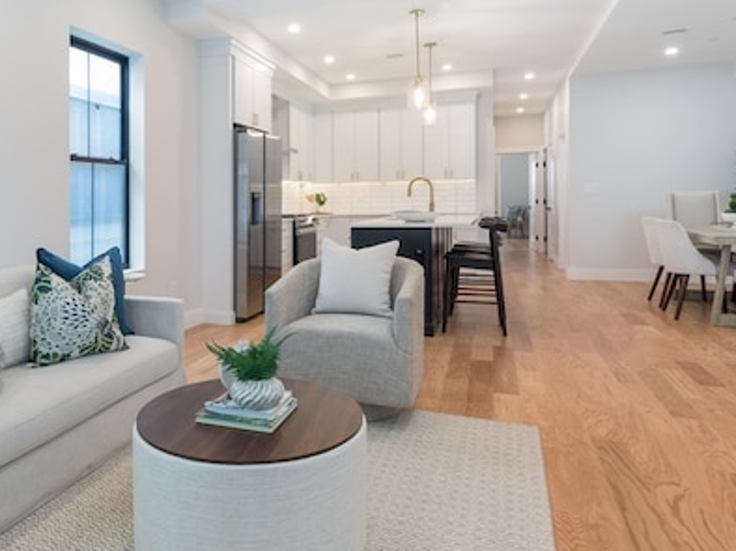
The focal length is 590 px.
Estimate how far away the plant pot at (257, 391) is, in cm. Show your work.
Endpoints: (228, 395), (286, 391)
True size ≈ 17.8 cm
Size in pixels = √((286 - 228)² + (395 - 391)²) = 58 px
Distance = focal length × true size / size in pixels = 590 × 17.8 / 58 = 181.1 cm
